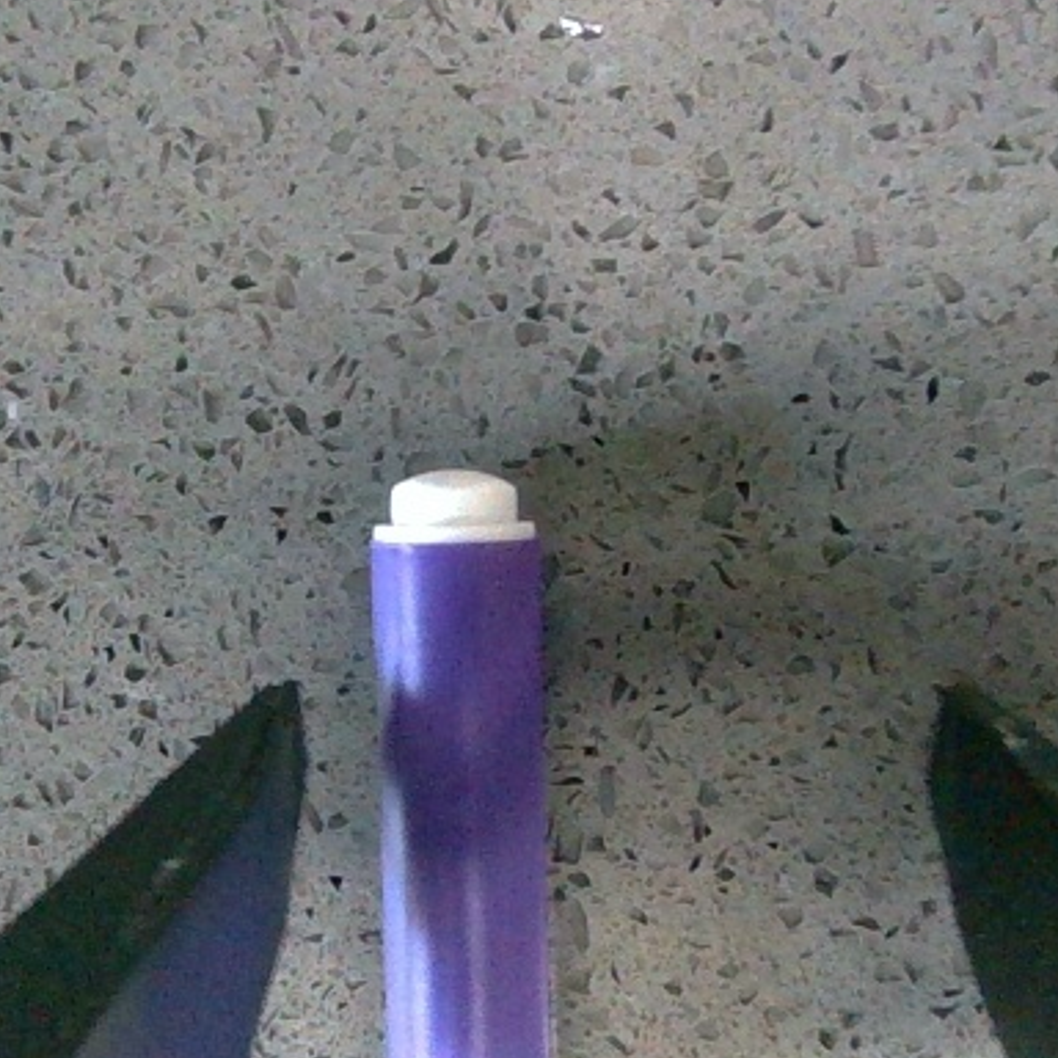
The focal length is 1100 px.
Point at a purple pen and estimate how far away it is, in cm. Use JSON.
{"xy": [453, 555], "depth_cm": 9.5}
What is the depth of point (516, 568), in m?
0.097
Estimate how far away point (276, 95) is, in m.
0.108
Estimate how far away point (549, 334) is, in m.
0.107
